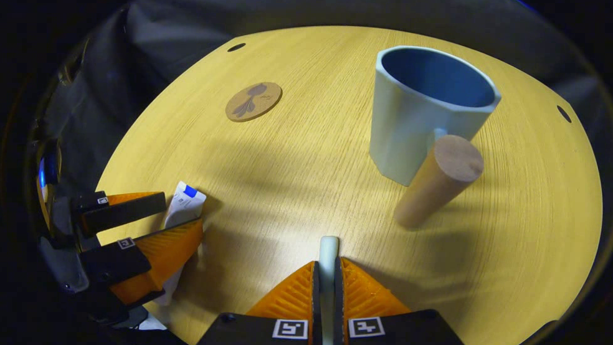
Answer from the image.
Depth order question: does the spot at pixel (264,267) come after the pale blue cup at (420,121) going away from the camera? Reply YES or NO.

YES

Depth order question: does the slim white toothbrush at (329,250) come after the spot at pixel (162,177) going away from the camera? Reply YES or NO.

NO

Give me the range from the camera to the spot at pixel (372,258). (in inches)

5.3

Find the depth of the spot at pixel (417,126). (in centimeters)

9.0

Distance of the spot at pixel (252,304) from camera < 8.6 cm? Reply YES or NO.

NO

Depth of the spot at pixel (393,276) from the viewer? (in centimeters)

12.2

